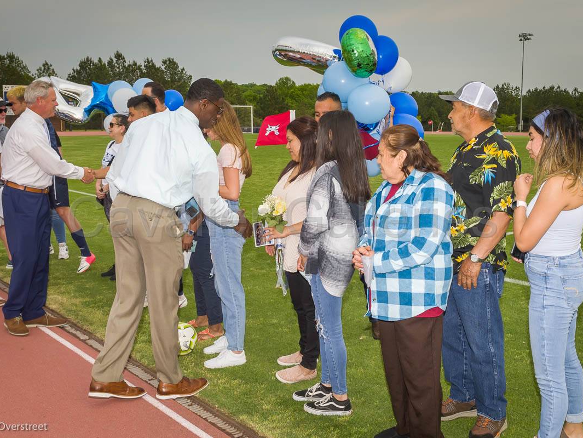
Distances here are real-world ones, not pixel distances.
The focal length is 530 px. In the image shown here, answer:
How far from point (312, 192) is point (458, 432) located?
2.02 metres

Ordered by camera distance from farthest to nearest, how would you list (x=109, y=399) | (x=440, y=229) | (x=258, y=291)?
(x=258, y=291), (x=109, y=399), (x=440, y=229)

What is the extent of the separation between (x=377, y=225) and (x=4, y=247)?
8222mm

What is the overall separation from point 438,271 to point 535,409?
186cm

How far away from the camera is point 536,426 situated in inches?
151

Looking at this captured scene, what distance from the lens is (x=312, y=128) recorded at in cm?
418

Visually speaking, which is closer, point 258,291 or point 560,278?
point 560,278

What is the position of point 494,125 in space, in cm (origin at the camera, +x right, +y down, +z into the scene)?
(138, -63, 361)

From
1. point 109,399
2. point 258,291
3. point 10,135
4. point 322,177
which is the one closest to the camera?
point 322,177

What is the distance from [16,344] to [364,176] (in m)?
4.00

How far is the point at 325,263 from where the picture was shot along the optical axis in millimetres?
3663

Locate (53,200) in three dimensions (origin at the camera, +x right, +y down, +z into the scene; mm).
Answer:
(-3513, -267, 7745)

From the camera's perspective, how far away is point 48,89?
542 cm

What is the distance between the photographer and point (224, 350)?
4.89 meters

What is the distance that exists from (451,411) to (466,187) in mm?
1735

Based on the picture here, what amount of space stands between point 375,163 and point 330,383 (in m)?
2.38

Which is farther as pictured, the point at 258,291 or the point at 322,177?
the point at 258,291

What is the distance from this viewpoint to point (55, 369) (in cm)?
475

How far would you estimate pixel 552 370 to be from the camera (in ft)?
10.4

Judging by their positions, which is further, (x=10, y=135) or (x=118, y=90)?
(x=118, y=90)

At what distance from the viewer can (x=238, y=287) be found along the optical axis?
4.73 metres

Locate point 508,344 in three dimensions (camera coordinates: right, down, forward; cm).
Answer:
(215, 124, 526)

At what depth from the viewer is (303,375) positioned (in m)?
4.55
